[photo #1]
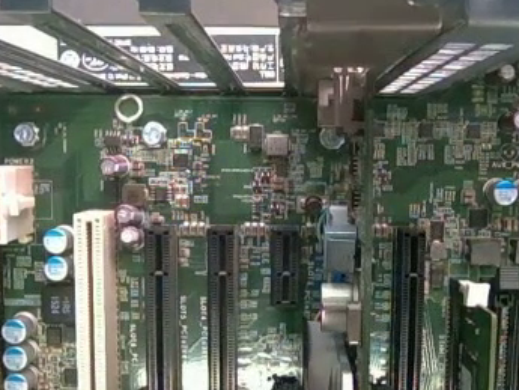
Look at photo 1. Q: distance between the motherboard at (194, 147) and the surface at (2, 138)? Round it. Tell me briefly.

Looks like 6 centimetres.

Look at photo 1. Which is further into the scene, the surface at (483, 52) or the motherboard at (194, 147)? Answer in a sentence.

The motherboard at (194, 147) is deeper.

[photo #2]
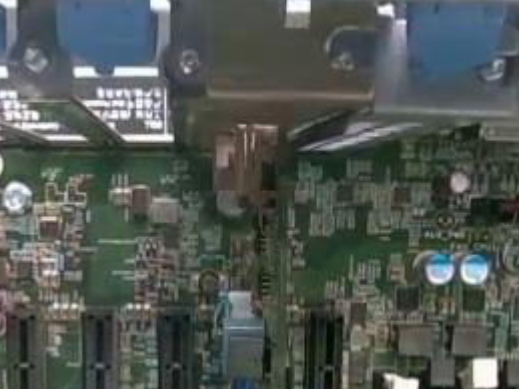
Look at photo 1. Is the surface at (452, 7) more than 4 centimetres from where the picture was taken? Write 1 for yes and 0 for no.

1

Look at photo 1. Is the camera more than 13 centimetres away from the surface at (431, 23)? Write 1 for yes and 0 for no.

0

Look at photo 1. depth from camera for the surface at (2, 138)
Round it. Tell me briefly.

20 centimetres from the camera.

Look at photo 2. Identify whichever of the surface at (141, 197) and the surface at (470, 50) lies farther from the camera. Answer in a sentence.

That's the surface at (141, 197).

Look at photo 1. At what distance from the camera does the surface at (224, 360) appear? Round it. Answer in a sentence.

I'd say 20 centimetres.

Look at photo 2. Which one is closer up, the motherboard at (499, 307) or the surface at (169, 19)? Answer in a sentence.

The surface at (169, 19) is nearer.

